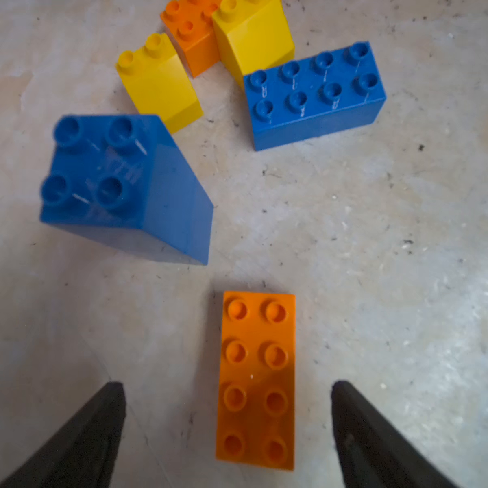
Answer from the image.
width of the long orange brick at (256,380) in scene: 3.1 cm
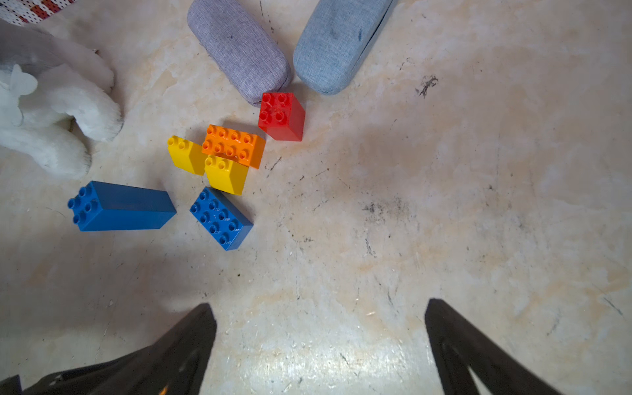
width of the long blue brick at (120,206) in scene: 4.3 cm
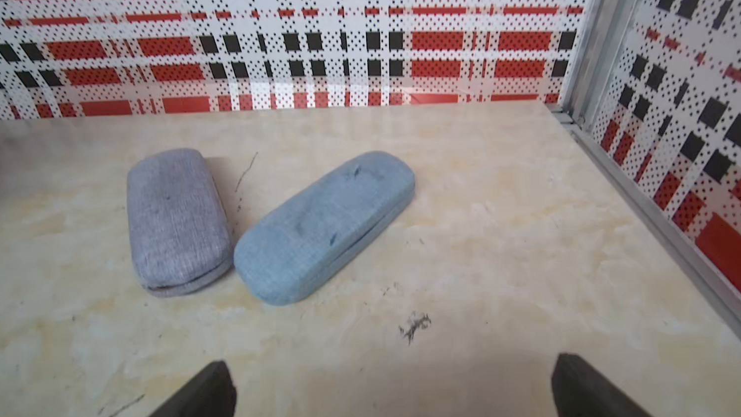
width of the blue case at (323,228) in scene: 6.4 cm
